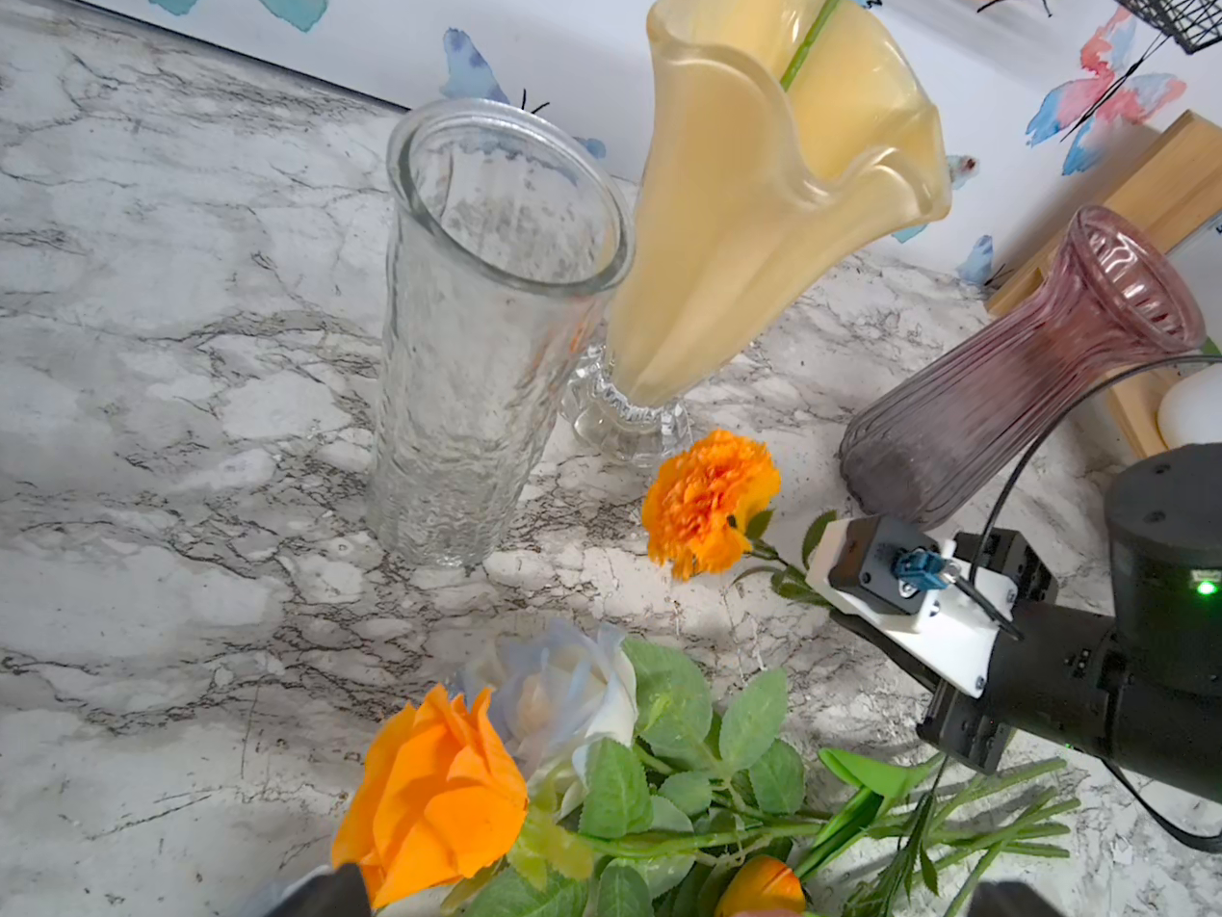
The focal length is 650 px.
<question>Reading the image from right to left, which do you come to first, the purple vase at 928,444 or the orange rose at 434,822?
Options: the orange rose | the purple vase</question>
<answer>the purple vase</answer>
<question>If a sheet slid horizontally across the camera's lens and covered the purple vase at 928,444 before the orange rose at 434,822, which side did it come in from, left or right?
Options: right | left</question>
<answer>right</answer>
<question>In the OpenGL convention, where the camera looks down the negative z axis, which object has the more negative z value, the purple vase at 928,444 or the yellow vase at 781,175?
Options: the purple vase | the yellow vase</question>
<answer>the purple vase</answer>
